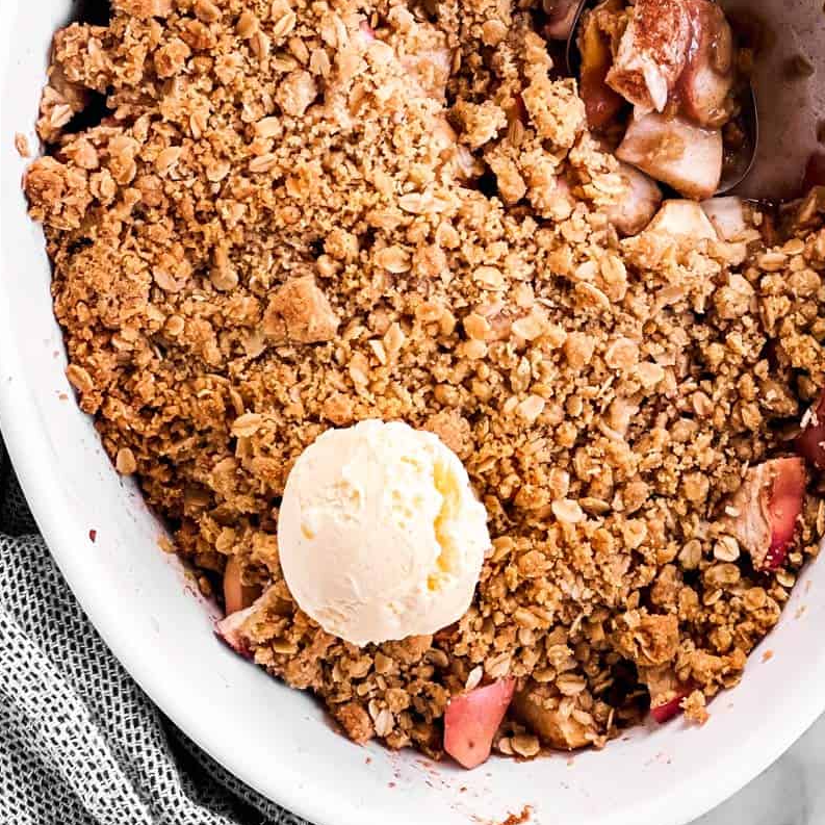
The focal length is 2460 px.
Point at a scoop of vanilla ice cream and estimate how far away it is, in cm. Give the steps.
Pixel: (381, 533)
Edges: (356, 422), (405, 636)
Span in the image = sqrt((405 - 356)^2 + (636 - 422)^2) = 220 px
Actual span: about 4.8 cm
Depth = focal length * actual span / span in the image = 2460 * 4.8 / 220 = 53.7 cm
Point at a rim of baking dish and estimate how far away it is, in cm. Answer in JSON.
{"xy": [14, 353], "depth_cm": 53.5}
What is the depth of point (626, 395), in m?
0.558
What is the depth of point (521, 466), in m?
0.550
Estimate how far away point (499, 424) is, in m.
0.550
